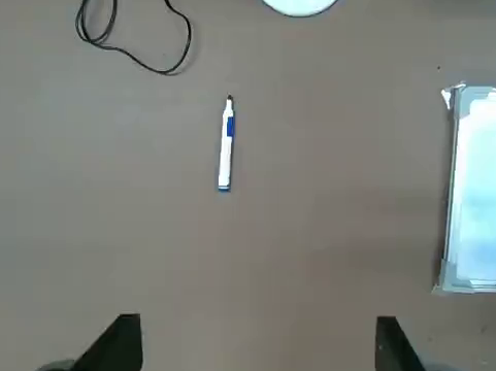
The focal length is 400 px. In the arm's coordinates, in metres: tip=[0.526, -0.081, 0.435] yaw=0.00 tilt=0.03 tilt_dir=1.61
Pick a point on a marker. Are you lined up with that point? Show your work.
Marker: pixel (229, 113)
Where the gripper would land: (282, 199)
Gap right in the image ≈ -0.073 m
Gap up in the image ≈ 0.124 m
Image right, in the arm's axes = (cos(yaw), sin(yaw)) = (cos(0.00), sin(0.00)) = (1.000, 0.000)
Image up, in the arm's axes = (-sin(yaw), cos(yaw)) = (0.000, 1.000)
Move = gap right × image right + gap up × image up = -0.073 × (1.000, 0.000) + 0.124 × (0.000, 1.000) = (-0.073, 0.124) m
Target = tip + move = (0.526, -0.081) + (-0.073, 0.124) = (0.453, 0.043) m
Distance to move = √((-0.073)² + 0.124²) = 0.144 m
Lined up (within 0.02 m)? 0.144 ≥ 0.02, so no
